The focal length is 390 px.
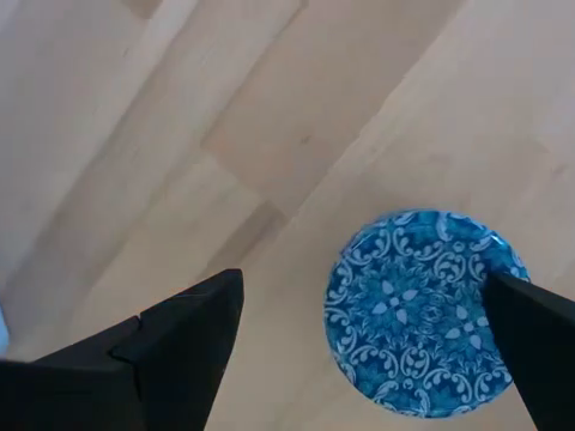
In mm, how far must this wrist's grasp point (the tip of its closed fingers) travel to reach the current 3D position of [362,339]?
18

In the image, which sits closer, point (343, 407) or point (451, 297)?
point (451, 297)

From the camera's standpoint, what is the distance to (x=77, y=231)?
16.8 cm

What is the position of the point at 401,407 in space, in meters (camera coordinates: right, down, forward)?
(0.034, 0.057, 0.112)

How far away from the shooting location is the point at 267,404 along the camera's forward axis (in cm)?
15.9

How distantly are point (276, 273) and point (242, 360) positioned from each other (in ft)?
0.13

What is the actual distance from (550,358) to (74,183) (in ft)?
0.57

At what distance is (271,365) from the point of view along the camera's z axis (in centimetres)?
15.8

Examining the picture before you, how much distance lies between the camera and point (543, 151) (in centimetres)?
13.6

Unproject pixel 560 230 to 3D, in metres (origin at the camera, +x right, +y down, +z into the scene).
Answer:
(0.103, 0.006, 0.136)

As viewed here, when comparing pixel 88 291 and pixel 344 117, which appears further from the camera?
pixel 88 291

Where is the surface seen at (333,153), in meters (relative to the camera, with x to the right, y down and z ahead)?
(0.018, -0.024, 0.149)

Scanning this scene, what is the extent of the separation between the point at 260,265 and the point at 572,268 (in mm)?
120

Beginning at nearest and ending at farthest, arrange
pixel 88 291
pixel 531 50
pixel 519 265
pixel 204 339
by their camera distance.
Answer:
pixel 204 339
pixel 519 265
pixel 531 50
pixel 88 291

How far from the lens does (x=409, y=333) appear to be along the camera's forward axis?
0.11 meters

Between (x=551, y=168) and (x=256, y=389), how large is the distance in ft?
0.47

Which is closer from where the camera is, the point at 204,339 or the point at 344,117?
the point at 204,339

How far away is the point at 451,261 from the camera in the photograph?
106 mm

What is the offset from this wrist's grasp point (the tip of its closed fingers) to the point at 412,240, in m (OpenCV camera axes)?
(0.015, -0.013, 0.001)

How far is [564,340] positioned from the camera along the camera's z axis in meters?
0.07

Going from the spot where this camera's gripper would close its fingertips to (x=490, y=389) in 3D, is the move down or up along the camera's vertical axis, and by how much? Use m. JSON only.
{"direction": "down", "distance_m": 0.030}

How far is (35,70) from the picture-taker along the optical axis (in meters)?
0.17

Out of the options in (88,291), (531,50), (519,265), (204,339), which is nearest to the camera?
(204,339)

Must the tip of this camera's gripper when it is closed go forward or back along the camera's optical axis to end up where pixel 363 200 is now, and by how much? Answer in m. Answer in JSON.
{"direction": "forward", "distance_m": 0.040}

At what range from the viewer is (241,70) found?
0.15 metres

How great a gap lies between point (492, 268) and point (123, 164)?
142mm

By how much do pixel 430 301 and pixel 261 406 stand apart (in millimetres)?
90
